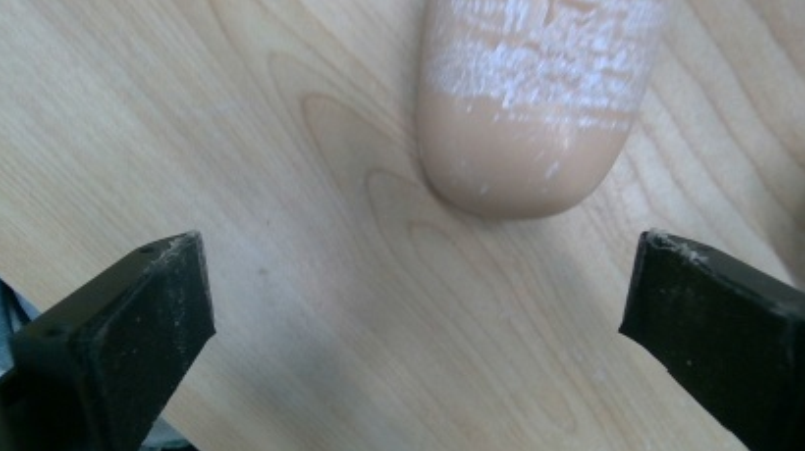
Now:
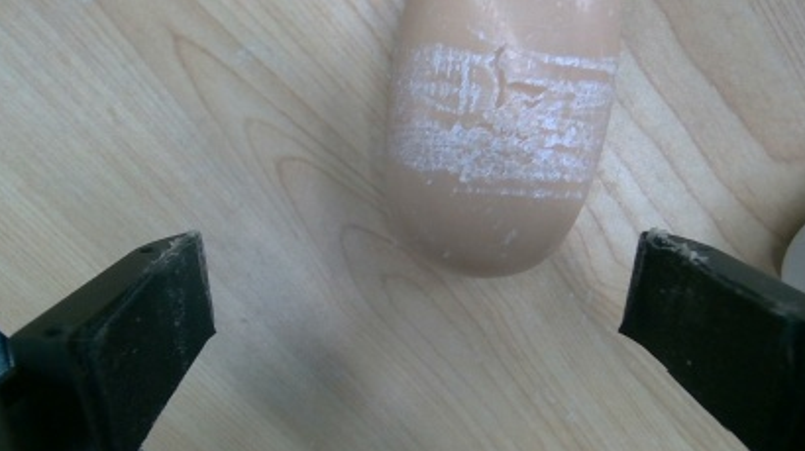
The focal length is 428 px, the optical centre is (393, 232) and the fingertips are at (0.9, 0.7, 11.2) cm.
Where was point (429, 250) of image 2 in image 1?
[465, 185]
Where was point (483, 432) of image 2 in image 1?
[507, 391]
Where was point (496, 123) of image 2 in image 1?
[543, 44]
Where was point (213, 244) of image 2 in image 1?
[231, 188]
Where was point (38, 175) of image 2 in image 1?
[47, 112]
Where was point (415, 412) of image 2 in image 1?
[437, 370]
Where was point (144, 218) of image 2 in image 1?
[159, 159]
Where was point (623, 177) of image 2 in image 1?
[662, 119]
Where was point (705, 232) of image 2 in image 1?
[745, 181]
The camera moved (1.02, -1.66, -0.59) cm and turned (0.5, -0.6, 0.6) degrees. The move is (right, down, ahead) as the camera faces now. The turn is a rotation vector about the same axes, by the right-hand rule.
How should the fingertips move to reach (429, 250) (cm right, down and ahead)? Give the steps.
Match in image 1: (465, 185)
Lens distortion: small
Corrected for the turn = (465, 185) rotated by (-0.5, 0.6, -0.6) degrees = (469, 188)
Disparity in y = 188 - 250 = -62 px
Pixels from centre = 188 - 232 = -44 px
Depth = (focal length · move down - pixels from centre · move ahead) / disparity = (428 · (-1.66) - (-44) · (-0.59)) / (-62) = (-710.48 - 25.96) / (-62) = -736.44 / (-62) = 11.9 cm
Right of the camera = (x - centre x) · depth / focal length = (429 - 393) · 11.9 / 428 = 1.0 cm
Down from the camera = (y - centre y) · depth / focal length = (250 - 232) · 11.9 / 428 = 0.5 cm
Offset = (right, down, depth) - fingertips = (1.0, 0.5, 11.9) - (0.9, 0.7, 11.2) = (0.1, -0.2, 0.7) cm
Would closing now pinch that exact spot? maybe
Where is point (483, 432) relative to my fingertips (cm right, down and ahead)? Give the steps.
Match in image 1: (507, 391)
Lens distortion: small
Corrected for the turn = (507, 391) rotated by (-0.5, 0.6, -0.6) degrees = (514, 394)
Disparity in y = 394 - 432 = -38 px
Pixels from centre = 394 - 232 = 162 px
Depth = (focal length · move down - pixels from centre · move ahead) / disparity = (428 · (-1.66) - 162 · (-0.59)) / (-38) = (-710.48 - (-95.58)) / (-38) = -614.9 / (-38) = 16.2 cm
Right of the camera = (x - centre x) · depth / focal length = (483 - 393) · 16.2 / 428 = 3.4 cm
Down from the camera = (y - centre y) · depth / focal length = (432 - 232) · 16.2 / 428 = 7.6 cm
Offset = (right, down, depth) - fingertips = (3.4, 7.6, 16.2) - (0.9, 0.7, 11.2) = (2.5, 6.9, 5.0) cm
Would closing now pinch that exact spot? no
